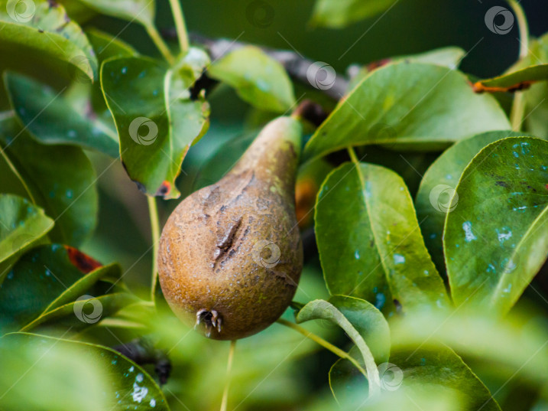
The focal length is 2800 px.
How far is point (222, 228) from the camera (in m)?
0.910
